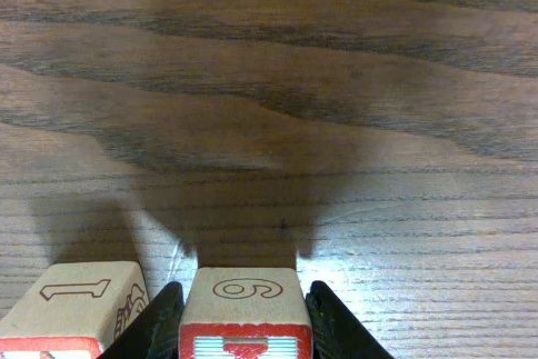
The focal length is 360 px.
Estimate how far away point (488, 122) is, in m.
0.089
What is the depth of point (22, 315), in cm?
9.1
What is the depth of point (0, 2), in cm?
8.4
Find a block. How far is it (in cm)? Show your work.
Location: (245, 323)
Endpoints: (181, 321), (309, 321)
Apparent span = 309 − 181 = 128 px
Actual span ≈ 2.8 cm
Distance = focal length × actual span / apparent span = 360 × 2.8 / 128 = 7.9 cm
